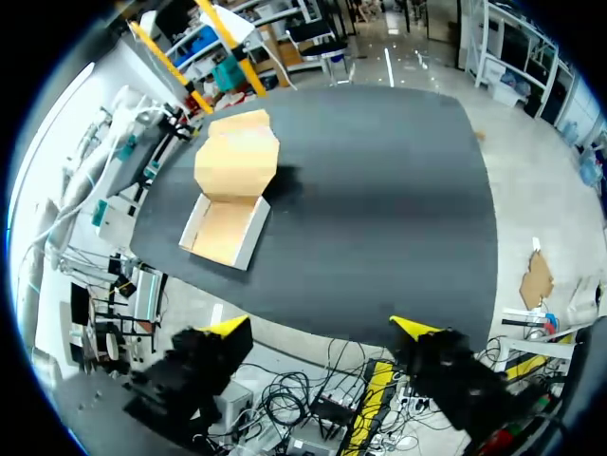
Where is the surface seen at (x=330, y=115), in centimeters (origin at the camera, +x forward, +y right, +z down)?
(46.0, 3.6, -34.9)

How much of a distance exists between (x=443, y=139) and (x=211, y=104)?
312.3cm

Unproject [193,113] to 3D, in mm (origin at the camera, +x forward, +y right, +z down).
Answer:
(2438, -2174, -2292)

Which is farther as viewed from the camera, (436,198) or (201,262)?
(201,262)

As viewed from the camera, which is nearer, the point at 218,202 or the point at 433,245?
the point at 433,245

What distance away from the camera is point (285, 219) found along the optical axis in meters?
0.38

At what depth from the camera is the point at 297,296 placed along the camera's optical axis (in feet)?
1.09

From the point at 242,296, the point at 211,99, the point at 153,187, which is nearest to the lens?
the point at 242,296

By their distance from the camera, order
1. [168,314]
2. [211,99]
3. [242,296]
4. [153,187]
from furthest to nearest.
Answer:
[211,99] > [168,314] > [153,187] > [242,296]

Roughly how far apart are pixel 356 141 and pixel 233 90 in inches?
108.42

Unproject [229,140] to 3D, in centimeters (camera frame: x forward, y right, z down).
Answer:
(37.0, -19.5, -23.1)

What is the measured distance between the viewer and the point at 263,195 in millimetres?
420

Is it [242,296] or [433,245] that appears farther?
[242,296]

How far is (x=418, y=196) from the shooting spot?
1.086 ft

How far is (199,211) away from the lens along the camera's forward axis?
0.43 meters

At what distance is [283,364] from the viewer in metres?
0.91

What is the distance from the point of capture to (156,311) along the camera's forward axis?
1305 millimetres

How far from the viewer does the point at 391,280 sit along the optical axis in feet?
0.98

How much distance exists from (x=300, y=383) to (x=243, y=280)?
0.81 m

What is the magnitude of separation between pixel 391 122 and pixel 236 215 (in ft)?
1.44

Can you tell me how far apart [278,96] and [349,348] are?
118.1 cm

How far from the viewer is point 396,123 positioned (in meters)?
0.40

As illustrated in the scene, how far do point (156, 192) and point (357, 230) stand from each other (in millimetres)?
805
